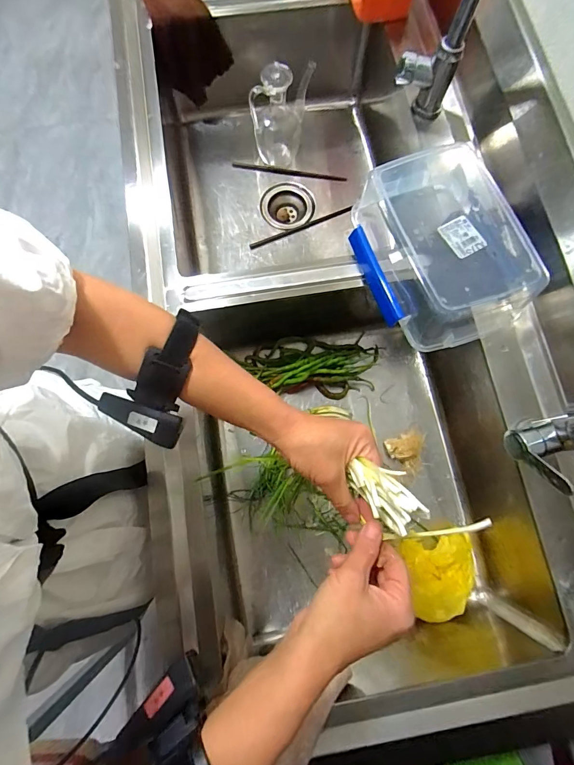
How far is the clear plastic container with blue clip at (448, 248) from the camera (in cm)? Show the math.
Endpoints: (377, 167), (477, 339)
Actual size: about 26.8 cm
Size in the image = sqrt((477 - 377)^2 + (339 - 167)^2) = 199 px
Focal length: about 380 px
Depth = focal length * actual size / size in the image = 380 * 26.8 / 199 = 51.2 cm
